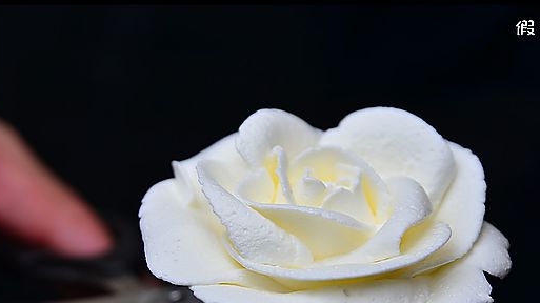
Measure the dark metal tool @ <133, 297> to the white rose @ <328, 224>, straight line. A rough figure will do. 6 centimetres
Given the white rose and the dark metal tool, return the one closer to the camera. the white rose
